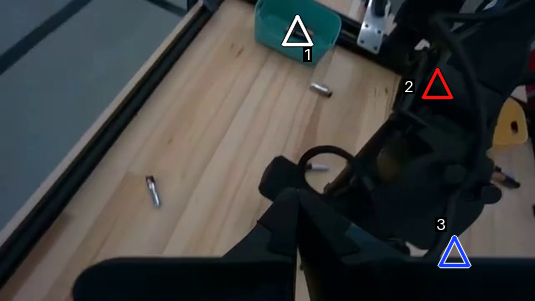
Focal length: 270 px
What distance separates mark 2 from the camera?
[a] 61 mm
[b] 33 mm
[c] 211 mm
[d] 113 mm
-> c
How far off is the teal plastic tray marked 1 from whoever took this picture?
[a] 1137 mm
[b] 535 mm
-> b
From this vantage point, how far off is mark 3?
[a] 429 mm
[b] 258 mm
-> a
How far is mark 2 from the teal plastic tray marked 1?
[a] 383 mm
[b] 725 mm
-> a
